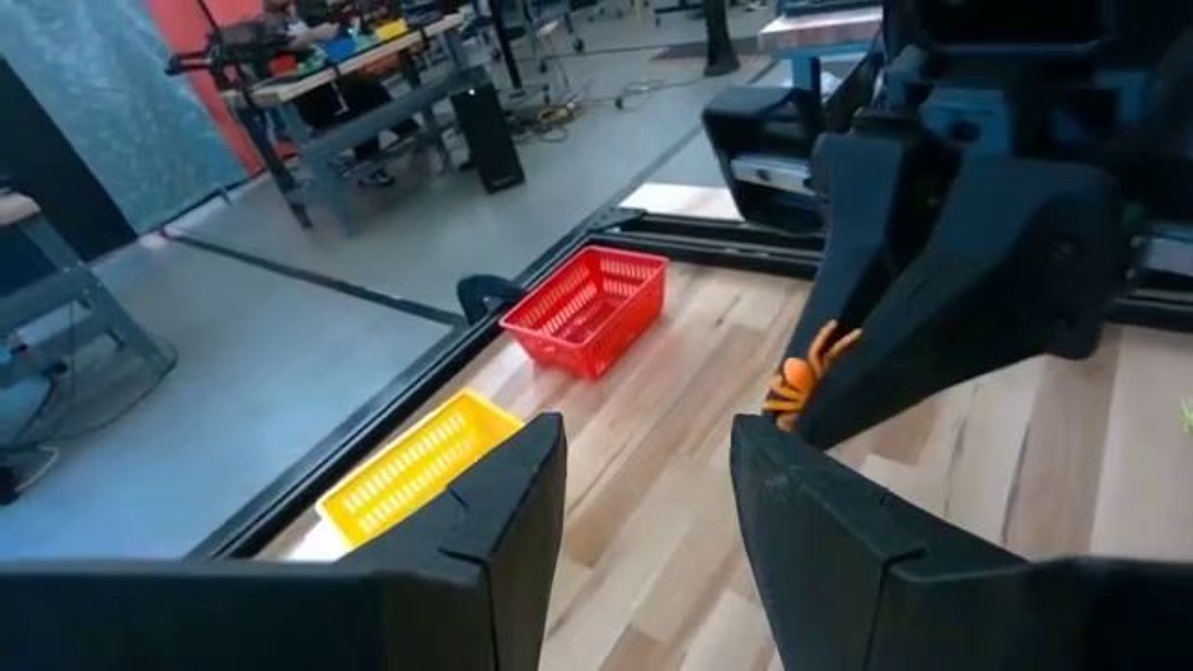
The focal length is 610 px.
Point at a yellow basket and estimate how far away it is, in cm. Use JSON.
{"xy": [412, 468], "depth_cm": 50.4}
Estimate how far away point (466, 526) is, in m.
0.065
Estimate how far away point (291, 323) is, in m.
2.764
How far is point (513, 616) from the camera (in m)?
0.066
